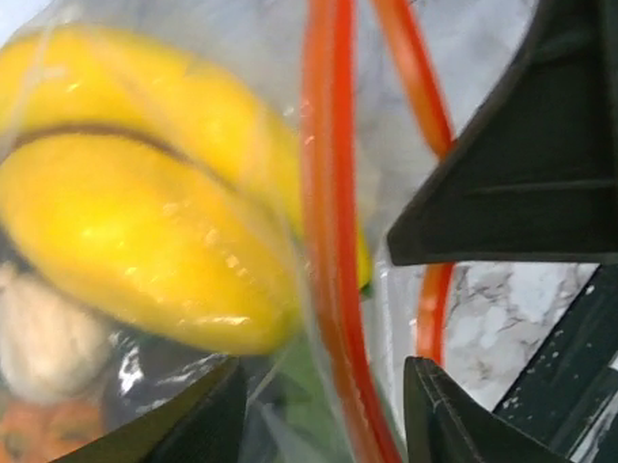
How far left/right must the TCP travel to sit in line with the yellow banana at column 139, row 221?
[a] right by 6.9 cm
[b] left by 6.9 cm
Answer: [b]
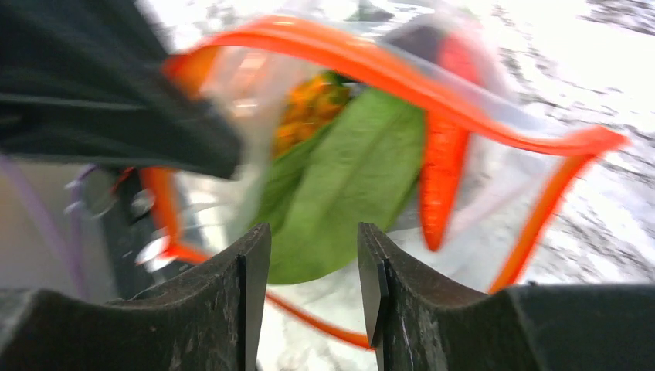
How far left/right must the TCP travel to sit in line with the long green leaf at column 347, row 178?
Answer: right by 2.0 cm
